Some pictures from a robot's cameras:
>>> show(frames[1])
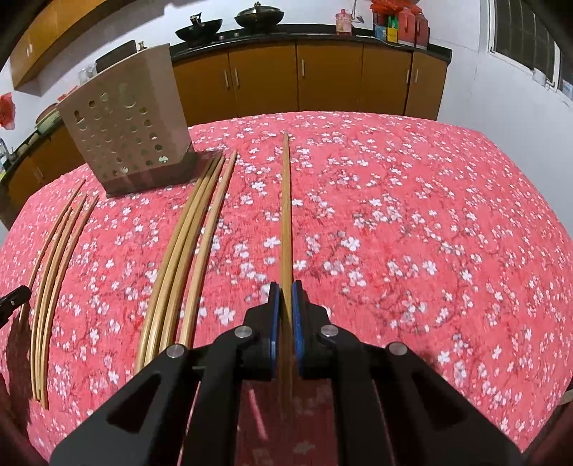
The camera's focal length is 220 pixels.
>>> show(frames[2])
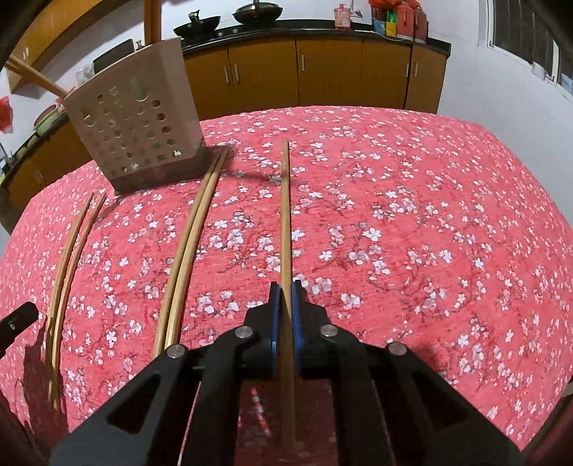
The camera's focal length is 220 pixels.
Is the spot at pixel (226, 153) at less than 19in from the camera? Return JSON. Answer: {"estimate": true}
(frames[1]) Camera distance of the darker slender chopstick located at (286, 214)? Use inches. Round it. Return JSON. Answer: {"estimate_in": 7}
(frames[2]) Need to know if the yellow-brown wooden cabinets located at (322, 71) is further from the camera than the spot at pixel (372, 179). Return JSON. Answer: {"estimate": true}
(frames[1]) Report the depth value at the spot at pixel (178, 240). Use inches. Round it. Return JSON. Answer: {"estimate_in": 6}
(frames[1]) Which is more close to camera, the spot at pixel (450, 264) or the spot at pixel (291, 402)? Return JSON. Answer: {"estimate": "spot at pixel (291, 402)"}
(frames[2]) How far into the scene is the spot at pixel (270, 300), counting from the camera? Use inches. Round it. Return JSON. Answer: {"estimate_in": 4}
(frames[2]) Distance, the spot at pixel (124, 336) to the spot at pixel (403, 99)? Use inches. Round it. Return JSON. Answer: {"estimate_in": 70}
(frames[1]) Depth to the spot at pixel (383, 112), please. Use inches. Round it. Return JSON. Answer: {"estimate_in": 50}
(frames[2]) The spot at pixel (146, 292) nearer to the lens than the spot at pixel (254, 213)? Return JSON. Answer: {"estimate": true}
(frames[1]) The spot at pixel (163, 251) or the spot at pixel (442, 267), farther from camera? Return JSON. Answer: {"estimate": "spot at pixel (163, 251)"}
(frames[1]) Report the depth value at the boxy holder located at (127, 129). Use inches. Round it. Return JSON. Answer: {"estimate_in": 6}
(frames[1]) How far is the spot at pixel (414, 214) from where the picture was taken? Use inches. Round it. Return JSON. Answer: {"estimate_in": 6}
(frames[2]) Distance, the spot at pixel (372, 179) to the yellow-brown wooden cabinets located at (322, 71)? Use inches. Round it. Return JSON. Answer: {"estimate_in": 49}
